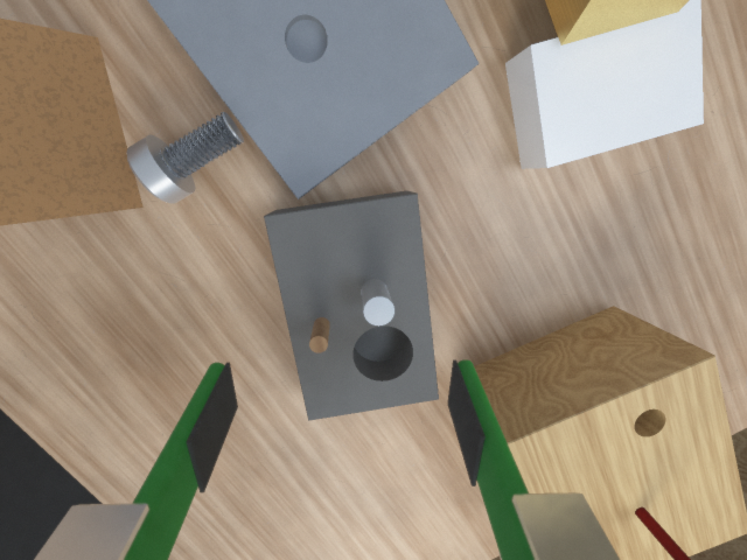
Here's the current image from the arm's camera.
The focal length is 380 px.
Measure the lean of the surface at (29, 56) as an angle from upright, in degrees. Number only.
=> 38
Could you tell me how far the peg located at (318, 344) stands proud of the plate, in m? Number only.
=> 0.023
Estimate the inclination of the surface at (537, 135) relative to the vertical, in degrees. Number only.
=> 1
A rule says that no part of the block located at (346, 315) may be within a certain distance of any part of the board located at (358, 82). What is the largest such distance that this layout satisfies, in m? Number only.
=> 0.004
